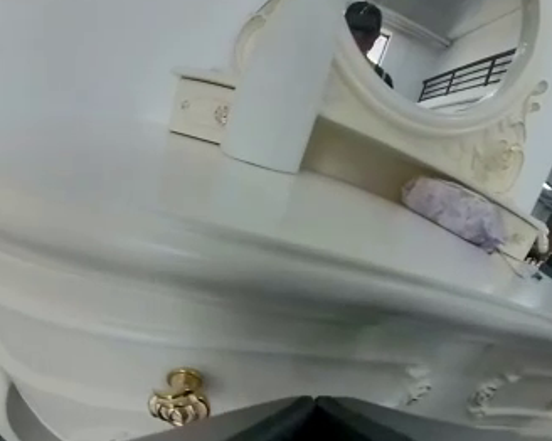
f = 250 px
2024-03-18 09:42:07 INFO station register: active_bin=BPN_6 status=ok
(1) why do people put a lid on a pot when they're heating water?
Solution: the lid keeps heat in so the water boils faster.
(2) Which has more distance from the camera: point [298, 130] or point [440, 228]?
Solution: Point [440, 228]
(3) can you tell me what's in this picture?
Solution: it's a close, tilted view of a white vanity with an oval mirror, a gold-coloured drawer handle, a white cylinder and a soft-looking lilac item on top.
(4) Where along the depth axis is the brass knob at [179, 398], counting from the camera (centimeters)?
Solution: 9.4 cm
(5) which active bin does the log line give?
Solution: the active bin is BPN_6.
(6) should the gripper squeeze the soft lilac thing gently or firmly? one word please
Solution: gently
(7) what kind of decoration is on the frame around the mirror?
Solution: carved scrollwork
